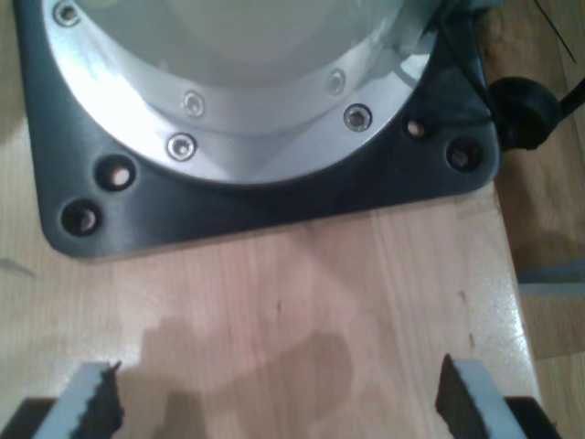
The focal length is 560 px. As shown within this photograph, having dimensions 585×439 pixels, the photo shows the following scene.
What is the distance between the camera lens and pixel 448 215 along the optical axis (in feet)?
0.616

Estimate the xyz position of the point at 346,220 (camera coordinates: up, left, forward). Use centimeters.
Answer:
(0.1, -1.8, 18.6)

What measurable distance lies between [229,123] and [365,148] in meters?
0.059

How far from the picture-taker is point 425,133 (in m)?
0.174

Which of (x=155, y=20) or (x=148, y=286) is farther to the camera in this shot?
(x=148, y=286)

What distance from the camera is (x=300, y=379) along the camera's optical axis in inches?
7.07

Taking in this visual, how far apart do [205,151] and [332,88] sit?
54 millimetres

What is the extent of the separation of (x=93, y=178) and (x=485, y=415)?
13.3 cm

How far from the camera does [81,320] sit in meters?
0.177

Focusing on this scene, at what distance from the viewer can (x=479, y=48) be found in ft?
0.625

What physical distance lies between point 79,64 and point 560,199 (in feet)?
3.329

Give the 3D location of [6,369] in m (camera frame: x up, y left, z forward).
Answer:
(-0.045, 0.089, 0.175)

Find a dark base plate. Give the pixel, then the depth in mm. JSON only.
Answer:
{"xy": [265, 209], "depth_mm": 166}

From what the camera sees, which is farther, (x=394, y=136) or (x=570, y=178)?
(x=570, y=178)

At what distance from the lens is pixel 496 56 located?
3.374ft

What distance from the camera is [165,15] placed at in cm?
8.0

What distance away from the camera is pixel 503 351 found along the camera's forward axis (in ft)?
0.602

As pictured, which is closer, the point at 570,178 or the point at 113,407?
the point at 113,407
